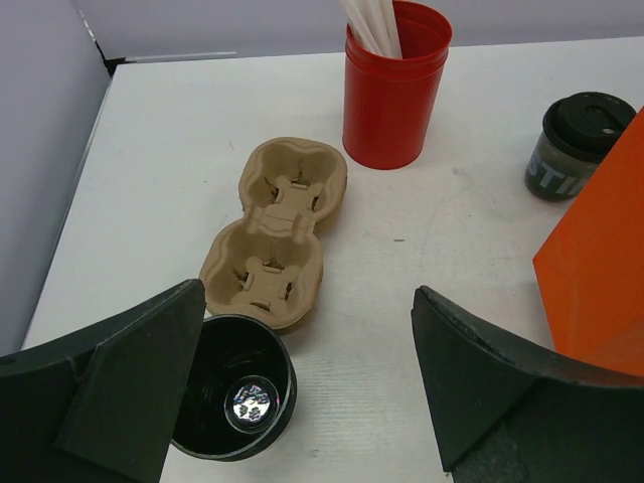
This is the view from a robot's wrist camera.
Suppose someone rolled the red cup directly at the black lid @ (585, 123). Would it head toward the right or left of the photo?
right
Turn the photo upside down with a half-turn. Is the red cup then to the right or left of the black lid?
right
